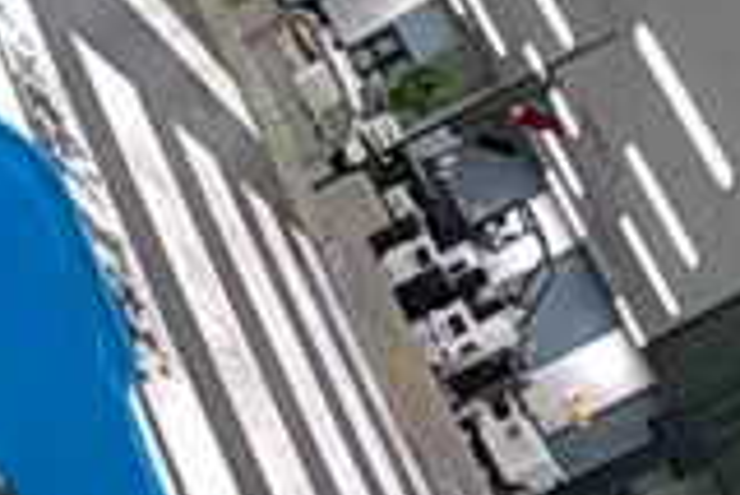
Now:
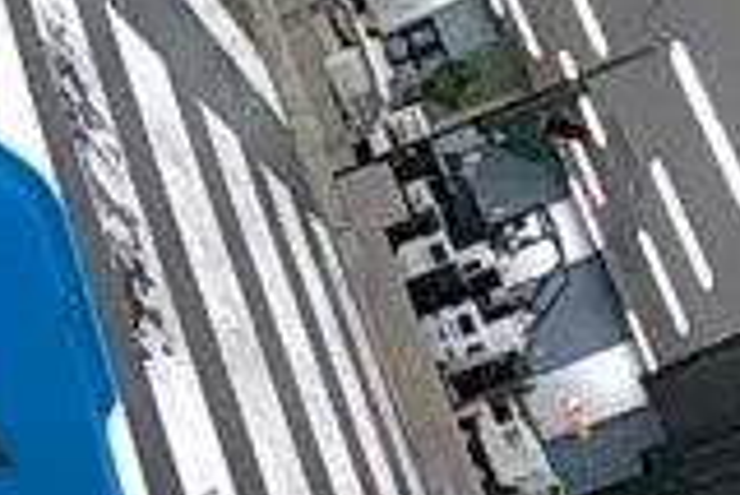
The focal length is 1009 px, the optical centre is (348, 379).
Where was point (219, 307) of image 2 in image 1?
[212, 325]
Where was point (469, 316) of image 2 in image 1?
[459, 316]
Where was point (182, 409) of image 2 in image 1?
[185, 428]
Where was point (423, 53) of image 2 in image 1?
[388, 61]
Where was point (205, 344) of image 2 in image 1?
[201, 362]
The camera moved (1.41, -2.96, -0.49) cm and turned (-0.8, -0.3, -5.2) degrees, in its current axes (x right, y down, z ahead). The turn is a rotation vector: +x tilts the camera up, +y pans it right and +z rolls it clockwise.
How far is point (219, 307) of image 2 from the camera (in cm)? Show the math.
Match in image 1: (212, 325)
Lens distortion: small
With the camera's turn undone = (212, 325) rotated by (0.8, 0.3, 5.2) degrees = (223, 299)
Disparity in y = 299 - 307 = -8 px, too small to triangulate
Depth ~ 356.4 cm
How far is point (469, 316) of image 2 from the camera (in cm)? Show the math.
Match in image 1: (459, 316)
Lens distortion: small
With the camera's turn undone = (459, 316) rotated by (0.8, 0.3, 5.2) degrees = (470, 312)
Disparity in y = 312 - 316 = -4 px, too small to triangulate
Depth ~ 917.4 cm
